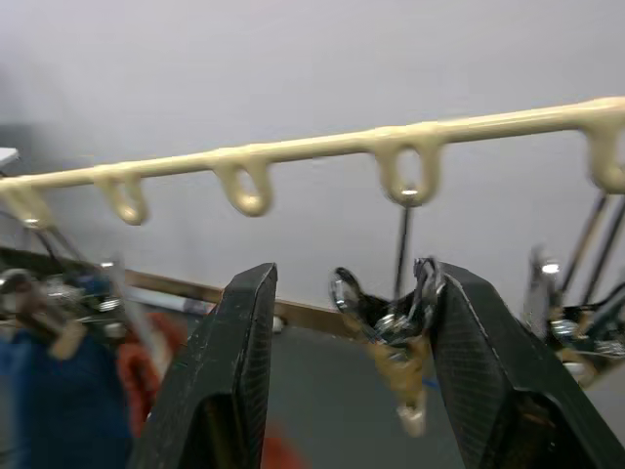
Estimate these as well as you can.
camera range to the surface at x=492, y=318 (centimetres)	7.2
3D distance between the surface at x=380, y=331 and the surface at x=501, y=390 (centimetres)	3.9
the surface at x=551, y=359 to the surface at x=508, y=389 straight line (centimetres)	1.1
foreground pick, the surface at x=531, y=366 vs the surface at x=380, y=331	surface at x=531, y=366
